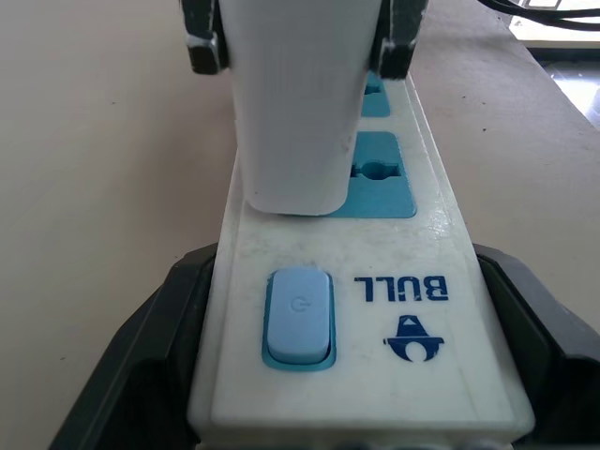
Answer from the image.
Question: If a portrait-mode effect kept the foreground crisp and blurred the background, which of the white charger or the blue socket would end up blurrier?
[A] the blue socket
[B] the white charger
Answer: [A]

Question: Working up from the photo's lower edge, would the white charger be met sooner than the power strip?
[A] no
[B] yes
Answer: [A]

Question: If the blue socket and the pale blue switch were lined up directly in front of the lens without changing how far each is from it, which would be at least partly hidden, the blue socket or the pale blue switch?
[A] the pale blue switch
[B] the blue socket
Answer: [B]

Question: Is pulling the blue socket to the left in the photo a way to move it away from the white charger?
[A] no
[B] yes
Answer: [A]

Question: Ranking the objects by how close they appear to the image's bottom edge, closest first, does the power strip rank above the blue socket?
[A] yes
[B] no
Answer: [A]

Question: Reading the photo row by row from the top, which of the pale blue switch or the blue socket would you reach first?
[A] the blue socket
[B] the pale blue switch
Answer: [A]

